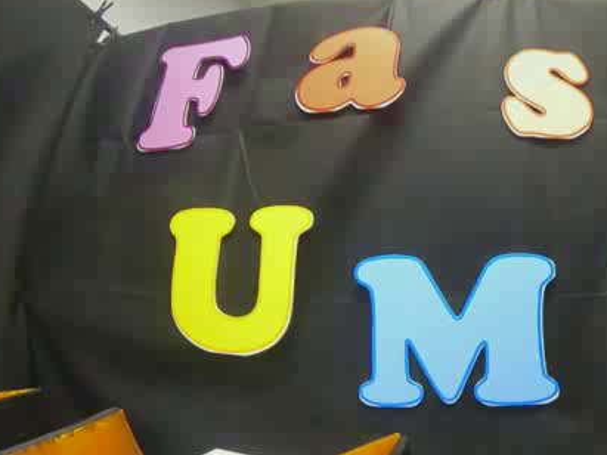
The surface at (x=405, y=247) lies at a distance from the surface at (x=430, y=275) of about 2.8 inches.
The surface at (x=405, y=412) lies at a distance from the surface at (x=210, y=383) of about 15.1 inches.
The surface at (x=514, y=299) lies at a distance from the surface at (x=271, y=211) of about 19.0 inches.
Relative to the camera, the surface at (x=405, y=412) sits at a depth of 29.5 inches.
